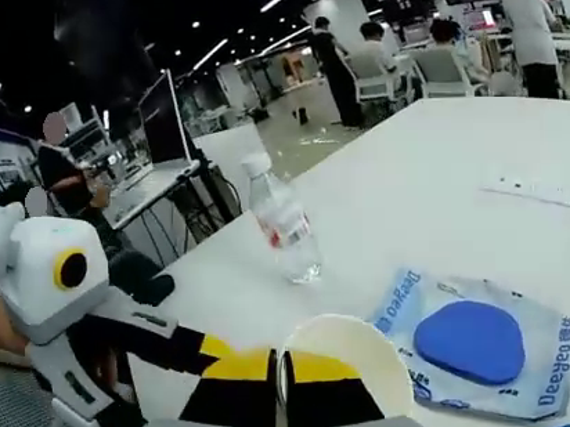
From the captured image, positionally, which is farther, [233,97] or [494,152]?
[233,97]

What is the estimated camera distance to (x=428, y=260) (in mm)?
327

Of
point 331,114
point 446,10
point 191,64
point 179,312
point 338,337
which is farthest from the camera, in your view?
point 191,64

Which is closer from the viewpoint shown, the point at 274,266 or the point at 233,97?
the point at 274,266

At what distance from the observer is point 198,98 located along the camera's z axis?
538.2 cm

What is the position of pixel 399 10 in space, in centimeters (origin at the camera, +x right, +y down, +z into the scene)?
(139.5, -249.2, 273.9)

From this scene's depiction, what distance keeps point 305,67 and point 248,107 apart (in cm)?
140.9

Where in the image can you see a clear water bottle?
(285, 225)

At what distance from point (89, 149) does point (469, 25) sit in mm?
5854

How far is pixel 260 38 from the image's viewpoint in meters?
5.317

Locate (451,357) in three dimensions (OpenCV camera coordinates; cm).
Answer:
(14.4, 12.2, 19.9)

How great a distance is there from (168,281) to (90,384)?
0.402 m

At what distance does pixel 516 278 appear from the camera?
0.237 m

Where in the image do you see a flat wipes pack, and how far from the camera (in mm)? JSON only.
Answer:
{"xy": [477, 344], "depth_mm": 195}

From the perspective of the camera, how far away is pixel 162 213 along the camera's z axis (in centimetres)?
160.6

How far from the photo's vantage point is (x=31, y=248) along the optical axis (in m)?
0.118

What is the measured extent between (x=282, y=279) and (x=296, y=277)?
3.1 centimetres

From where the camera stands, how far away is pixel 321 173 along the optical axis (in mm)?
709

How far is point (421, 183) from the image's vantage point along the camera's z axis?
486 millimetres
